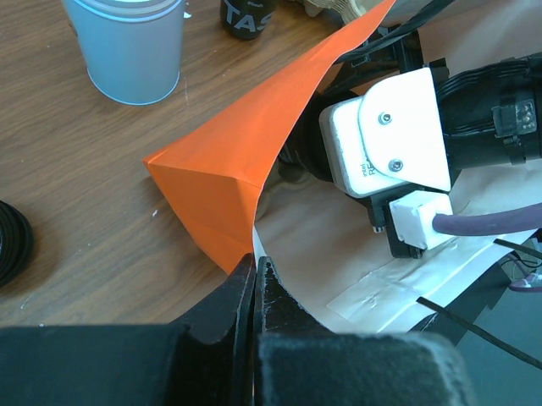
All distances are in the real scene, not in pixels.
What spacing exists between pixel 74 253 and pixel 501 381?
1.880 feet

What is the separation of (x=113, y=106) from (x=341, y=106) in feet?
1.127

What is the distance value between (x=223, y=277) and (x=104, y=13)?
27.7 cm

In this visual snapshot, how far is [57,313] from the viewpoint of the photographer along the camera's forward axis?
0.322 m

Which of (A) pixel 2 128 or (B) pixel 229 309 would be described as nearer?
(B) pixel 229 309

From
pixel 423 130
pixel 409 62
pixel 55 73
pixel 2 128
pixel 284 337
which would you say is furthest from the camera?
pixel 55 73

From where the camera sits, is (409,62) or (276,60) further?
(276,60)

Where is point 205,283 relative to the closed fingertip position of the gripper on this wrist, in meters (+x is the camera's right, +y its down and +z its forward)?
(-0.072, 0.064, 0.224)

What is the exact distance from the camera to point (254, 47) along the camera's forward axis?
47.0cm

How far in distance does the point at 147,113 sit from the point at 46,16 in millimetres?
163

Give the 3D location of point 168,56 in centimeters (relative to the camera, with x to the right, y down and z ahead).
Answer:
(-11.3, -15.8, 34.5)

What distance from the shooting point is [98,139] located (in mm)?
374

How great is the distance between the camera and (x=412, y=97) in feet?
0.435

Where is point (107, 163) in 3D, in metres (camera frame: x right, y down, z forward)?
(-0.191, -0.048, 0.370)

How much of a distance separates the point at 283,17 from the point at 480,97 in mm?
411

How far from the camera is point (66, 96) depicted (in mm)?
374

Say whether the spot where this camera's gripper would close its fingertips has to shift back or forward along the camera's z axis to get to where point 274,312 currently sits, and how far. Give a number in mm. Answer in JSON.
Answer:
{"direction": "back", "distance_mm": 66}

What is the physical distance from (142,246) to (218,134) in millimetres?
242

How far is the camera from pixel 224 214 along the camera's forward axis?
0.524 feet

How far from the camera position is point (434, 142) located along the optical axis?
136 millimetres

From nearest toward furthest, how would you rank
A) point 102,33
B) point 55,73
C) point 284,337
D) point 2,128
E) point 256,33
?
point 284,337
point 102,33
point 2,128
point 55,73
point 256,33

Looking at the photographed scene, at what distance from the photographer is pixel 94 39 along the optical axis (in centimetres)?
30.0

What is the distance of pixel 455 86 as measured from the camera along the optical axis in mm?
185

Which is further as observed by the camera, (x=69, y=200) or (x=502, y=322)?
(x=502, y=322)

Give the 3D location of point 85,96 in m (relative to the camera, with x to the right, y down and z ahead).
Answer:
(-0.223, -0.127, 0.380)

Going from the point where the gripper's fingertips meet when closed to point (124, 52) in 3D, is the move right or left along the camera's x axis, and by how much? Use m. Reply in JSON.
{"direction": "left", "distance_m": 0.137}

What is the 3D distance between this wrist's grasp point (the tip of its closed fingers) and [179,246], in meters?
0.248
